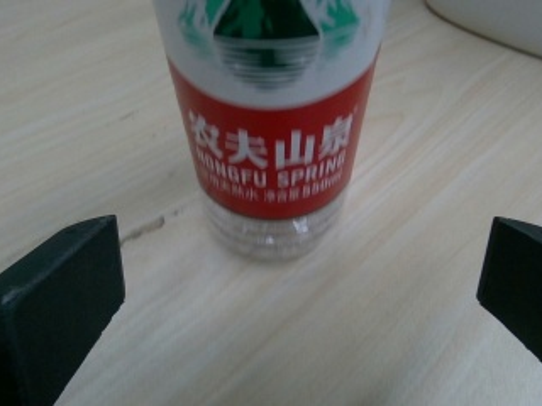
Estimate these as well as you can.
Say how far the surface at 107,300 is from the bottle located at 273,127. 5.7 centimetres
Along the viewing direction, how far away is the bottle located at 273,127? 9.6 centimetres
Give me the range from the camera to the surface at 522,305. 7.7 centimetres
What depth would a depth sensor at the camera report for the surface at 107,300? 7.9 centimetres
Camera-to-surface at 19,241 range? 16.8 centimetres
